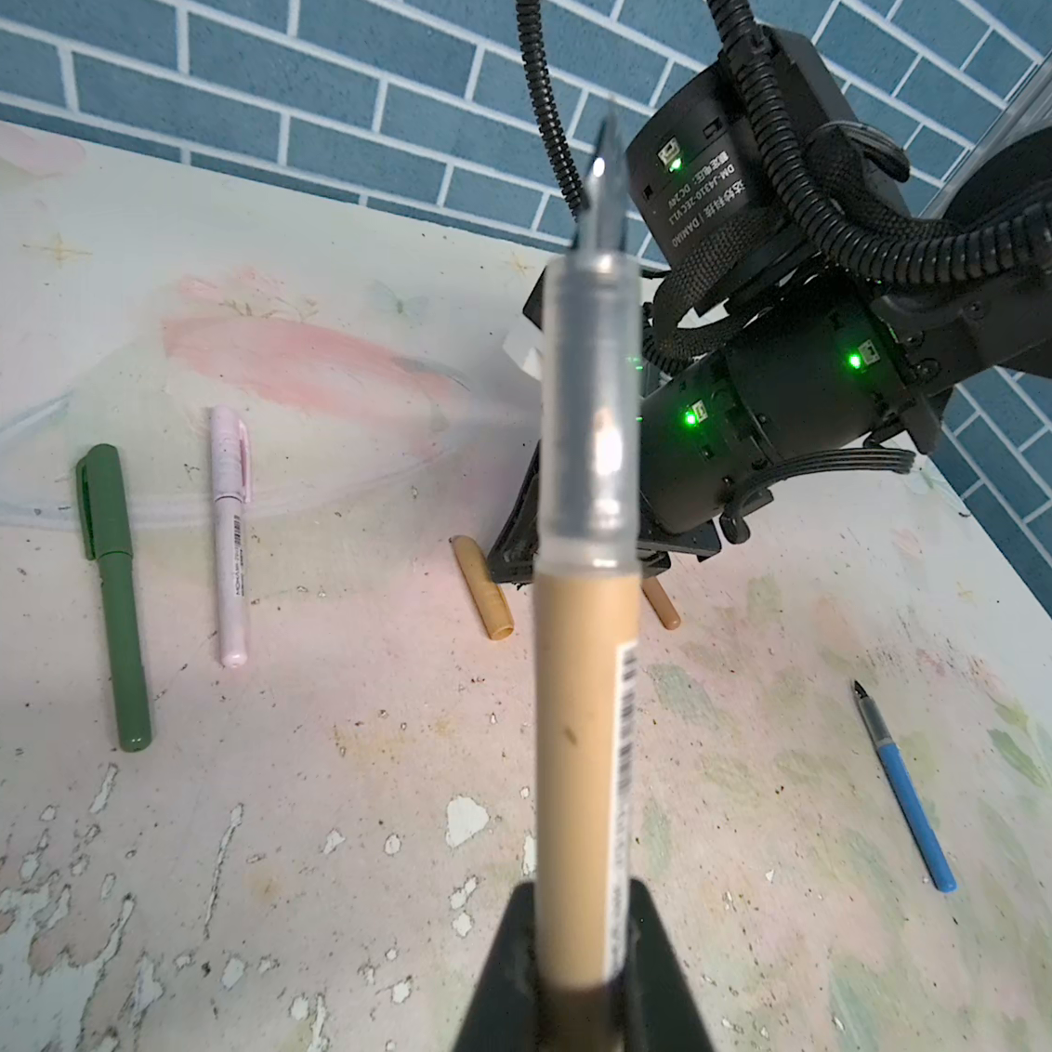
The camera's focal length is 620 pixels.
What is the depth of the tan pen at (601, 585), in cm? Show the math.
Real span ≈ 1.1 cm
Endpoints: (535, 584), (639, 587)
Apparent span = √((639 − 535)² + (587 − 584)²) = 104 px
Depth = focal length × real span ÷ apparent span = 620 × 1.1 ÷ 104 = 6.6 cm
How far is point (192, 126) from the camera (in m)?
0.44
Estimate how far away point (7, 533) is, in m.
0.27
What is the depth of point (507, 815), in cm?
28.5
